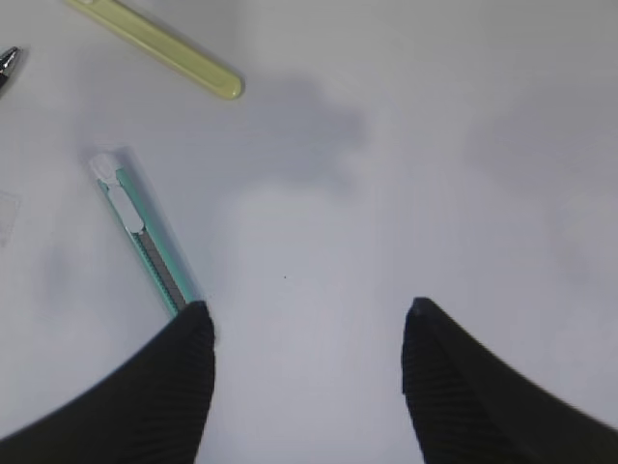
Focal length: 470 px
Say the depth of the teal knife near (146, 233).
Approximately 10.7 inches

Say the depth of the yellow pen-like stick near (159, 49).
Approximately 10.7 inches

Say the depth of the surface at (99, 159).
Approximately 10.5 inches

Say the depth of the surface at (387, 30).
Approximately 11.3 inches

Say the depth of the surface at (529, 182).
Approximately 11.6 inches

Say the depth of the surface at (6, 61).
Approximately 10.5 inches

